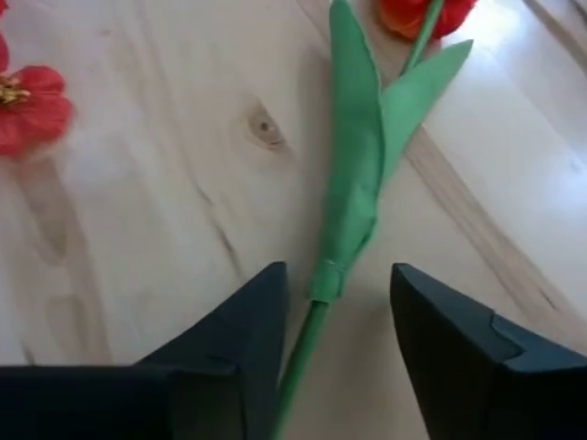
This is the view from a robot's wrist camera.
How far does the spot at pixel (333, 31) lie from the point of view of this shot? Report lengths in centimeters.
12.0 cm.

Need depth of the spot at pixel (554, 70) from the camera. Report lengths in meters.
0.143 m.

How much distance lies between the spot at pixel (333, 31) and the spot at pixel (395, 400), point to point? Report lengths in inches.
4.2 in.

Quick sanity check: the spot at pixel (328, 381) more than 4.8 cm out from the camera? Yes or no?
Yes.

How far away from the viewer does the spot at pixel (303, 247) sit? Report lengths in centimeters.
11.2 cm.

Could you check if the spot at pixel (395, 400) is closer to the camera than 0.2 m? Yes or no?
Yes.

